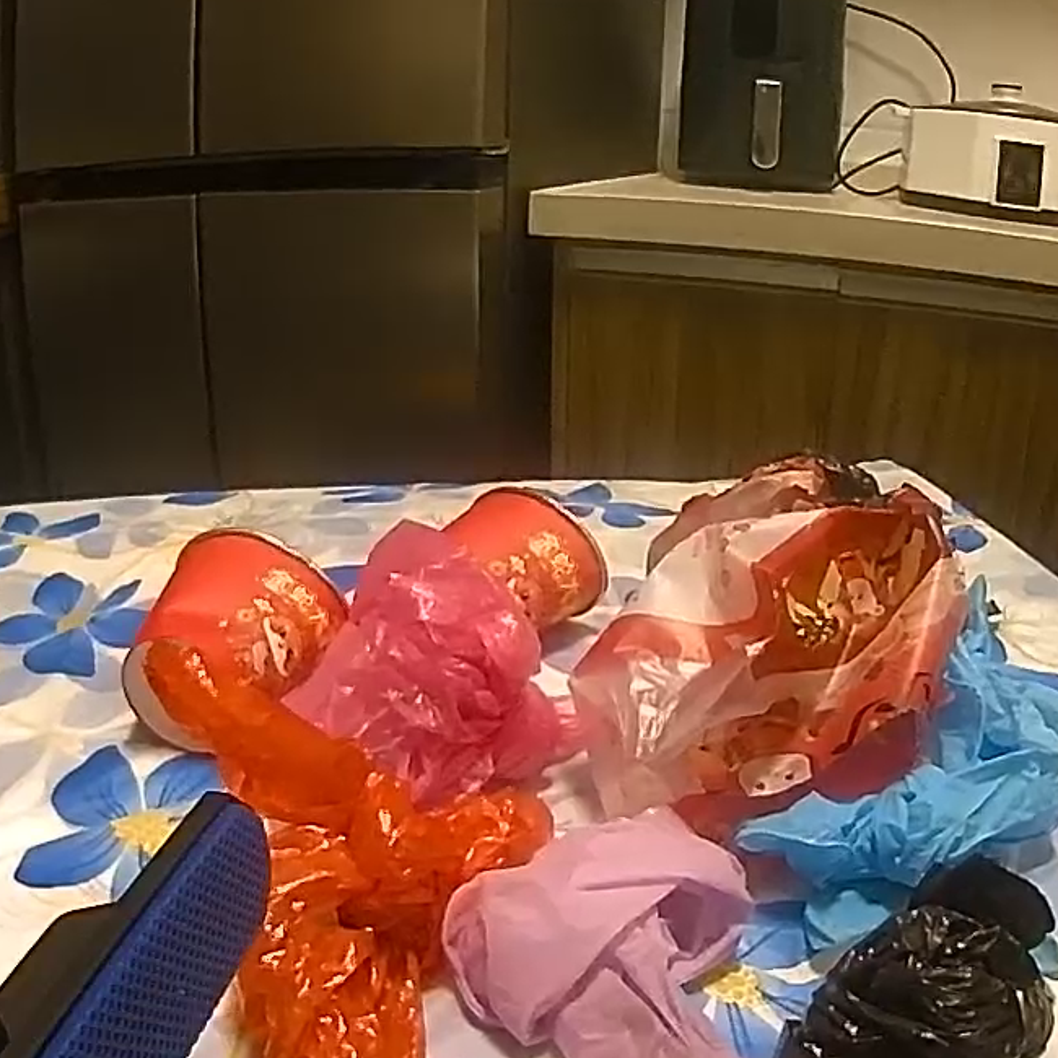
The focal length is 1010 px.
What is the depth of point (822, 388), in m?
1.074
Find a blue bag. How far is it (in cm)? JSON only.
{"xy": [944, 782], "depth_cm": 31.3}
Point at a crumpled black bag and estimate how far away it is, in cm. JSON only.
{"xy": [912, 1034], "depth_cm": 21.8}
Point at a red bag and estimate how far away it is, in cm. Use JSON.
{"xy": [342, 944], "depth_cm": 22.3}
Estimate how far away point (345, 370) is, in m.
1.043
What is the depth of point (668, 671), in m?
0.326
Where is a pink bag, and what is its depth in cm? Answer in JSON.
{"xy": [440, 668], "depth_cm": 32.0}
